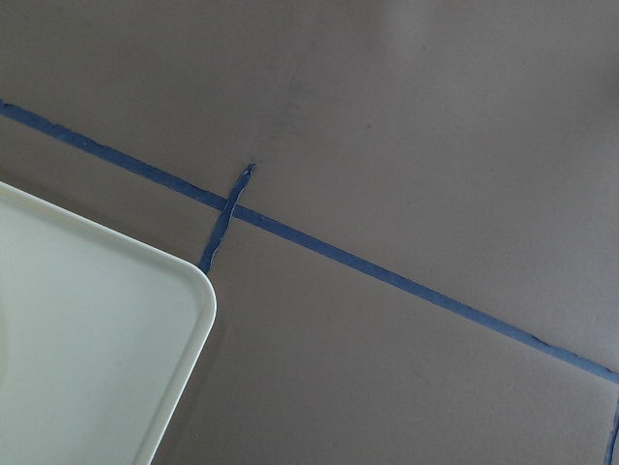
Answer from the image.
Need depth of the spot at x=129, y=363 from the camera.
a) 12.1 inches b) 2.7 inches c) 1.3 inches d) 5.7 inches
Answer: a
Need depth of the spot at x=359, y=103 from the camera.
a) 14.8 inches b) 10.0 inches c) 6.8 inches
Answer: a
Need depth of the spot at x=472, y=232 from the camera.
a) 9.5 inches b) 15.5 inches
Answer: b
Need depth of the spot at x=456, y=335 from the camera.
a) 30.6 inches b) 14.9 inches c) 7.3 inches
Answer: b
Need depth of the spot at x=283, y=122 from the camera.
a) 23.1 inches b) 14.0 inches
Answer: b
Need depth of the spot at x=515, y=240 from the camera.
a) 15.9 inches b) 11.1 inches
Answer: a
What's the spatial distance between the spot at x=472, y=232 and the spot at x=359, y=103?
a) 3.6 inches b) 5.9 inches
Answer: b
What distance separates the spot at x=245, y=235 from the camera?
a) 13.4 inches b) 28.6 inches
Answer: a
